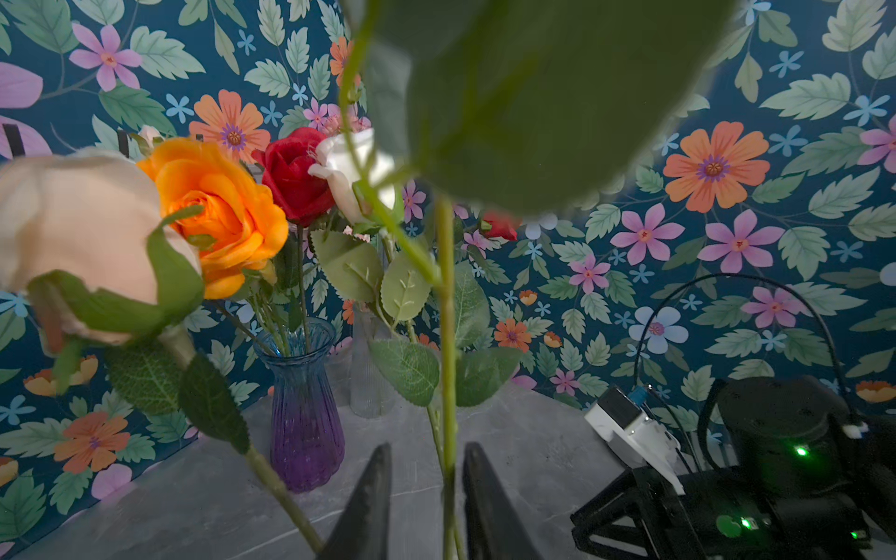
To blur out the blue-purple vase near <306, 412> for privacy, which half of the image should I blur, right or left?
Left
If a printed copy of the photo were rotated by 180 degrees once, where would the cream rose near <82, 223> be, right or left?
Right
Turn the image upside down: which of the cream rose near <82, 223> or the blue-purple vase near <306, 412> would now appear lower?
The cream rose
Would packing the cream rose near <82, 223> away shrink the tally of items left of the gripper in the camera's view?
Yes
